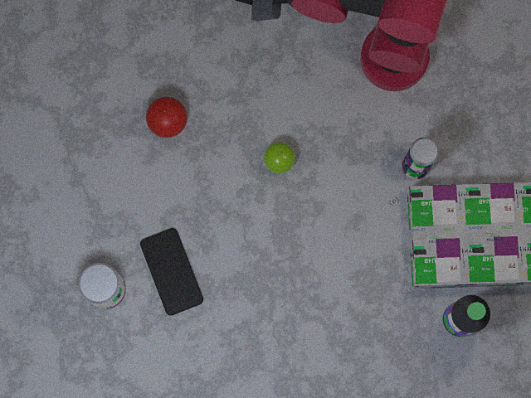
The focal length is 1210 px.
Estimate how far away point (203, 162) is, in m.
2.320
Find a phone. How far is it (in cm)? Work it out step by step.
Pixel: (171, 271)
Edges: (157, 234), (186, 309)
Span in pixels = sqrt((186 - 157)^2 + (309 - 234)^2) = 80 px
Actual span: about 15.2 cm
Distance = focal length * actual span / span in pixels = 1210 * 15.2 / 80 = 229.9 cm
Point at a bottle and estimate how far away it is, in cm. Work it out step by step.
Pixel: (466, 316)
Edges: (458, 299), (474, 332)
Span in pixels = sqrt((474 - 458)^2 + (332 - 299)^2) = 37 px
Actual span: about 6.4 cm
Distance = focal length * actual span / span in pixels = 1210 * 6.4 / 37 = 209.3 cm
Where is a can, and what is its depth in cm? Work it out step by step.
Pixel: (102, 285)
Edges: (87, 300), (116, 271)
Span in pixels = sqrt((116 - 87)^2 + (300 - 271)^2) = 41 px
Actual span: about 7.2 cm
Distance = focal length * actual span / span in pixels = 1210 * 7.2 / 41 = 212.5 cm
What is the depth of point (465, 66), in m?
2.357
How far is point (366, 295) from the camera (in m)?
2.276
